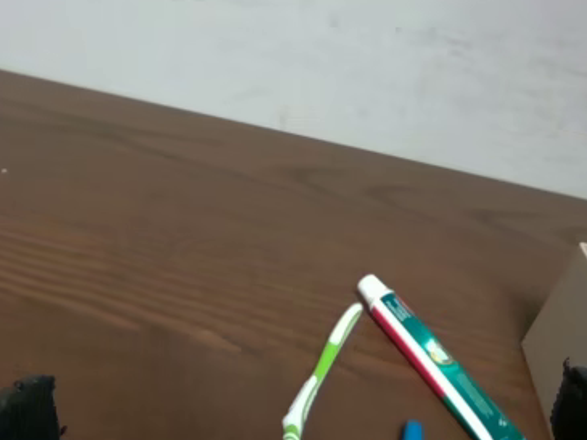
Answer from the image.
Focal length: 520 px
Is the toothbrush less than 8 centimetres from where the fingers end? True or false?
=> false
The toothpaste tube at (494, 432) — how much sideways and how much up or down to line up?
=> 11.1 centimetres to the right; 16.6 centimetres down
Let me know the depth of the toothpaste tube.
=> 29.2 centimetres
